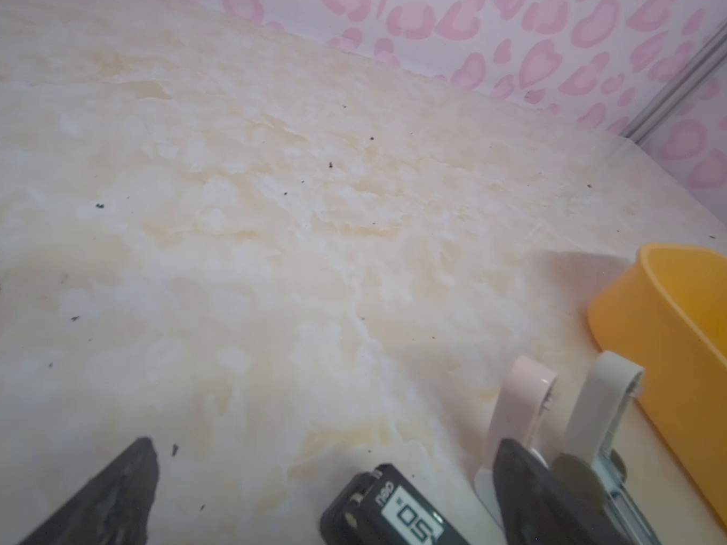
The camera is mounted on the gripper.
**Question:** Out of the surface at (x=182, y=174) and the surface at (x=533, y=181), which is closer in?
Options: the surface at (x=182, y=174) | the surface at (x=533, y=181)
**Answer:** the surface at (x=182, y=174)

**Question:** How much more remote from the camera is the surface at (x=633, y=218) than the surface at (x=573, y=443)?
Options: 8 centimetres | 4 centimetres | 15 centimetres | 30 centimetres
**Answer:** 30 centimetres

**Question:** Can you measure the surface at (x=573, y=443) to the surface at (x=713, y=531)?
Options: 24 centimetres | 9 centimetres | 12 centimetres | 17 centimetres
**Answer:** 12 centimetres

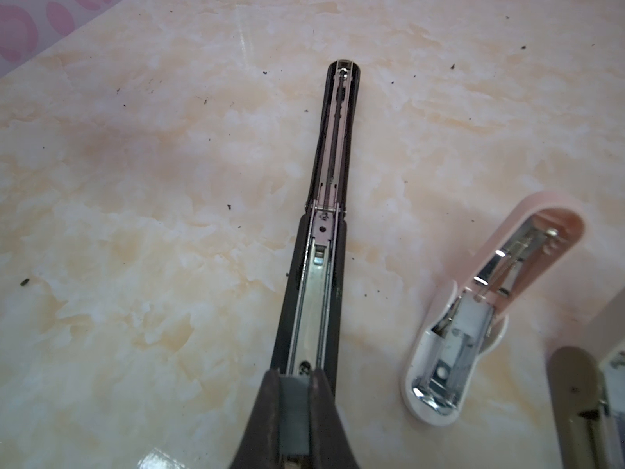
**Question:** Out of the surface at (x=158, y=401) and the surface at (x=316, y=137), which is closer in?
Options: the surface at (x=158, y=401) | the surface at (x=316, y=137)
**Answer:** the surface at (x=158, y=401)

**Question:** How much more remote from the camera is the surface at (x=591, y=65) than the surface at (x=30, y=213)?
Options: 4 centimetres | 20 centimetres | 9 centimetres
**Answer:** 9 centimetres

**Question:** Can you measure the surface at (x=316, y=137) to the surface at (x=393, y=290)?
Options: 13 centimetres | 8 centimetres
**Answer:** 13 centimetres

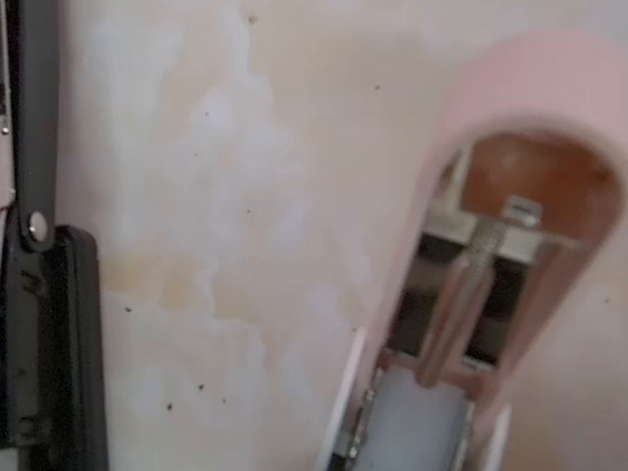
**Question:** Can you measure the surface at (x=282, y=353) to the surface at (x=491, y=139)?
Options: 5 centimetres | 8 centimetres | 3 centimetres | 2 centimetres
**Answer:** 8 centimetres

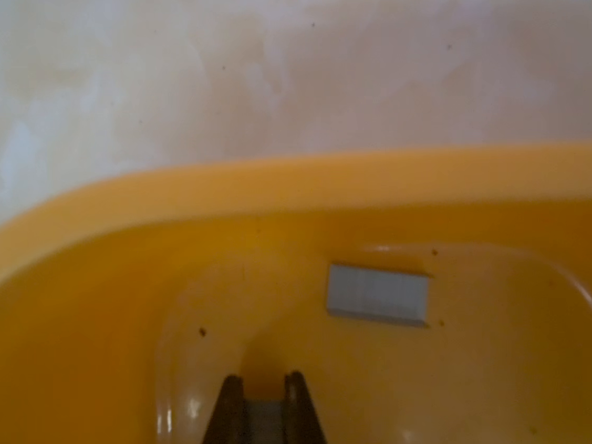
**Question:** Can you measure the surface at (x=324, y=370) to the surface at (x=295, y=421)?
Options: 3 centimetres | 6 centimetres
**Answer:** 3 centimetres

